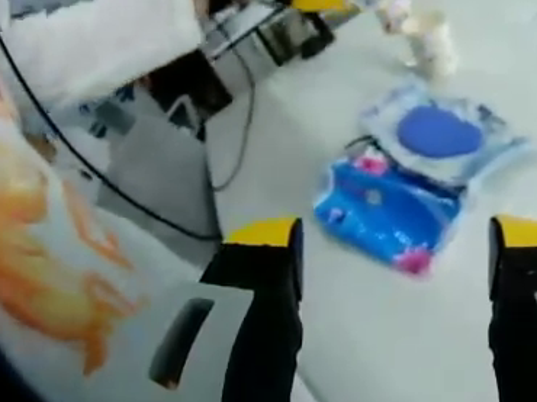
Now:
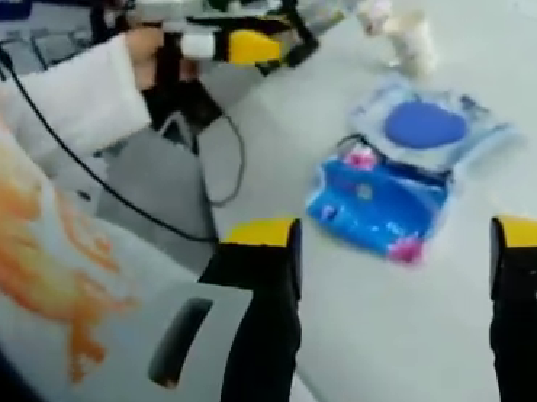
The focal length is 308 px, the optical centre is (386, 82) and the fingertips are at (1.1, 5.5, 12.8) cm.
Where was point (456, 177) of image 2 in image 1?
[469, 192]
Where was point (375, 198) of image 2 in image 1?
[384, 204]
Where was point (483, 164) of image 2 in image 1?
[498, 179]
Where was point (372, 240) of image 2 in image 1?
[379, 247]
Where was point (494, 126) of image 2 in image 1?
[510, 140]
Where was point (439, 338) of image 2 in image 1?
[441, 350]
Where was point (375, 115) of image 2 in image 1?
[388, 117]
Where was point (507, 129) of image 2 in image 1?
[523, 145]
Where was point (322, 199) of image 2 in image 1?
[330, 202]
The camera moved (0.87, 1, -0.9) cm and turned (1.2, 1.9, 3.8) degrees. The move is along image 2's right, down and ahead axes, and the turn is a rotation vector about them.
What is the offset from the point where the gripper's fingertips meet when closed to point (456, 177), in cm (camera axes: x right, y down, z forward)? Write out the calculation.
Match in image 1: (469, 192)
Lens distortion: too large to triangulate
Depth by eye ~ 24.1 cm
Right of the camera ~ 5.7 cm
Down from the camera ~ 7.9 cm
From the fingertips = (right, down, depth) - fingertips = (5.7, 7.9, 24.1) - (1.1, 5.5, 12.8) = (4.6, 2.4, 11.3) cm
Is that point where the fingertips would close? no
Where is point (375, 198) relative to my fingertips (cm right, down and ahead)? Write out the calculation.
Match in image 1: (384, 204)
Lens distortion: too large to triangulate
Depth by eye ~ 27.6 cm
Right of the camera ~ -1.1 cm
Down from the camera ~ 10.9 cm
From the fingertips = (right, down, depth) - fingertips = (-1.1, 10.9, 27.6) - (1.1, 5.5, 12.8) = (-2.2, 5.4, 14.8) cm
Is that point where the fingertips would close? no
